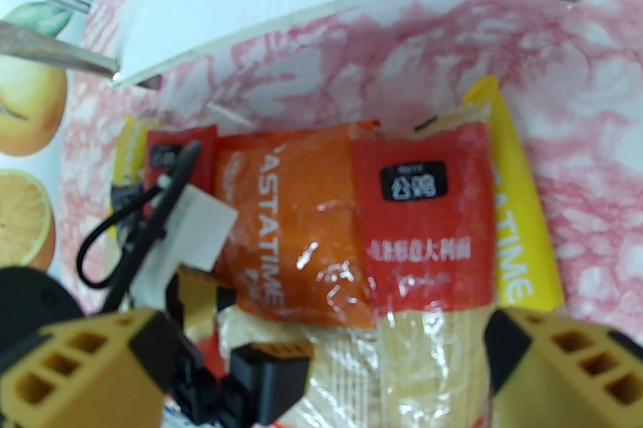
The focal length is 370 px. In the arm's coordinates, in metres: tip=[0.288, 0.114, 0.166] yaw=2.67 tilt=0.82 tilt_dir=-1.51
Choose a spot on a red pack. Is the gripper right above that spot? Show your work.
Red pack: at (428, 235)
Spot straight below the gripper: (436, 284)
Gap right in the image ≈ -0.005 m
Gap up in the image ≈ 0.029 m
Image right, in the arm's axes = (cos(yaw), sin(yaw)) = (cos(2.67), sin(2.67)) = (-0.891, 0.454)
Image up, in the arm's axes = (-sin(yaw), cos(yaw)) = (-0.454, -0.891)
Move = gap right × image right + gap up × image up = -0.005 × (-0.891, 0.454) + 0.029 × (-0.454, -0.891) = (-0.009, -0.028) m
New position = tip + move = (0.288, 0.114) + (-0.009, -0.028) = (0.279, 0.086) m
Length of the move = √((-0.009)² + (-0.028)²) = 0.029 m
Lined up (within 0.02 m)? 0.029 ≥ 0.02, so no
